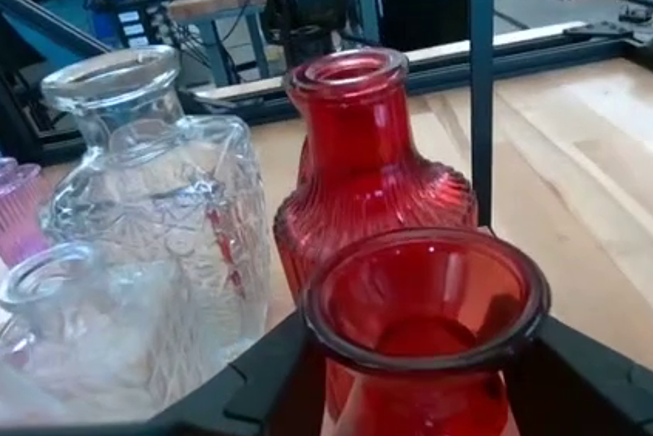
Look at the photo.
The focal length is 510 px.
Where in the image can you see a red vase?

(425,374)

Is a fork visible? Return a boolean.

false

